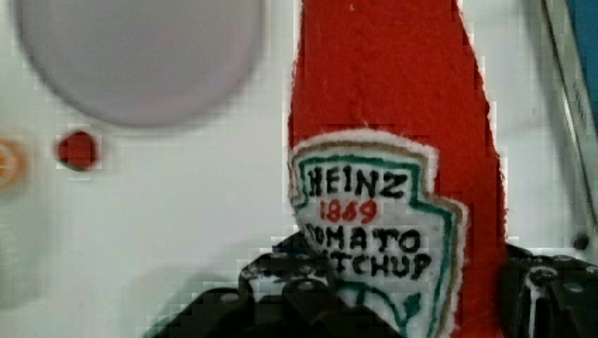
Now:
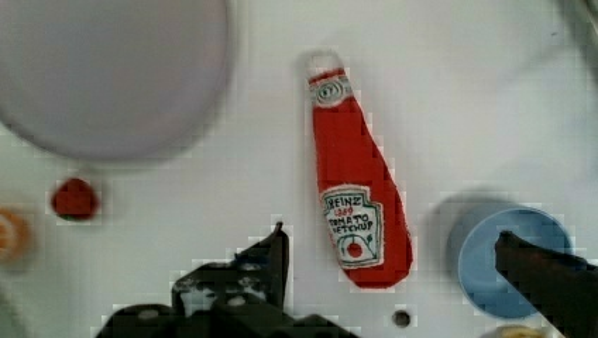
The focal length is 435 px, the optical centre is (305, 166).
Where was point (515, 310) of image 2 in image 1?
hidden
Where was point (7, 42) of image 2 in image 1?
out of view
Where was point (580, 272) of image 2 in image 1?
on the gripper
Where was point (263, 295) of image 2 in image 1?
on the gripper
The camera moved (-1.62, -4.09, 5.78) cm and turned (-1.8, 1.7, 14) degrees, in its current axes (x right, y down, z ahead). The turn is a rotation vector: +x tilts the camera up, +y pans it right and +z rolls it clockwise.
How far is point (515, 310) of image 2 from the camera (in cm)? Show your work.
Same point in image 1: hidden, so can't triangulate
Estimated depth ≈ 38.7 cm
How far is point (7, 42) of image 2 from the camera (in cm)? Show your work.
Same point in image 1: out of view, so can't triangulate
Estimated depth ≈ 36.5 cm
